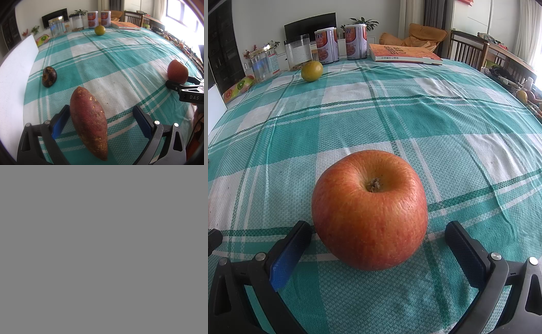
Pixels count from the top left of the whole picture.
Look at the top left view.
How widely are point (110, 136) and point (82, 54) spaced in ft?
0.657

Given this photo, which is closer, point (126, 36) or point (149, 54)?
point (149, 54)

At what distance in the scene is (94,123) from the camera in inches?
2.71

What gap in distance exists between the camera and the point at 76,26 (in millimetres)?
356

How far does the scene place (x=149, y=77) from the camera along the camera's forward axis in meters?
0.149

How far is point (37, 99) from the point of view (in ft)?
0.388

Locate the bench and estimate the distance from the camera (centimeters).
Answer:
(114, 60), 17.9 centimeters

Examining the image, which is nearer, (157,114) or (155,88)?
(157,114)

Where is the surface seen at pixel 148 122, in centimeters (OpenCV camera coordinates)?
(5.1, 4.1, 6.6)

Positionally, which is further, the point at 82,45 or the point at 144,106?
the point at 82,45

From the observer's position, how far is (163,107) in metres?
0.105

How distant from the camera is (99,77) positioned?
14.9cm

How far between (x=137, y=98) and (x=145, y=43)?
0.283 meters

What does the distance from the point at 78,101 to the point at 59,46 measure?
281mm

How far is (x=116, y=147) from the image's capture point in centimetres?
7.6

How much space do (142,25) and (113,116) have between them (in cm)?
218.5

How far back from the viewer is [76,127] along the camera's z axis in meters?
0.071

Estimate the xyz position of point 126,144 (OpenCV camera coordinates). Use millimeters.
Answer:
(34, 81, 78)

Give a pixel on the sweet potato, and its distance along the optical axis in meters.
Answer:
[89, 120], 0.069 meters
